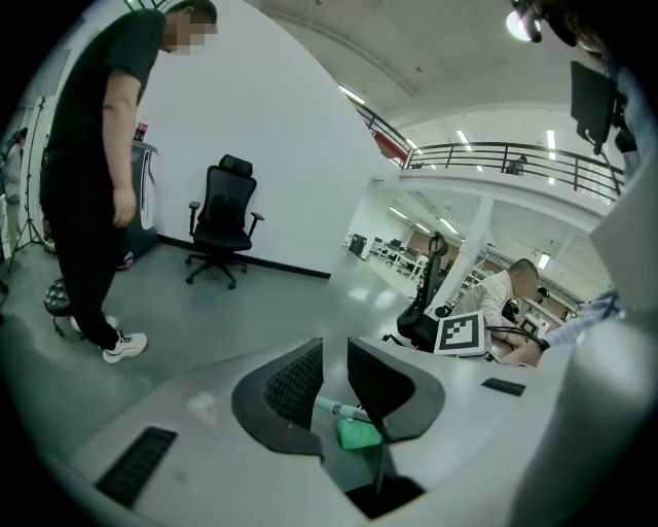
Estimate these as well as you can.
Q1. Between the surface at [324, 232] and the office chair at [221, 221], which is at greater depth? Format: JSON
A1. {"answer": "surface at [324, 232]"}

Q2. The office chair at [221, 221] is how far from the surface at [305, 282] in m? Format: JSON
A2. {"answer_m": 1.30}

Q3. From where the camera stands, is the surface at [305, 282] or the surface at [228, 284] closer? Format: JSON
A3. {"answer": "surface at [228, 284]"}

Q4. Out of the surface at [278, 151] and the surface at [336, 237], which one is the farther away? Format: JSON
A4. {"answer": "surface at [336, 237]"}

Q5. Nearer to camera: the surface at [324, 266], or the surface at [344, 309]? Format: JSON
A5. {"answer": "surface at [344, 309]"}

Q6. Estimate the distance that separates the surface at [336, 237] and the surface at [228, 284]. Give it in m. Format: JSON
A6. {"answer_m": 1.56}

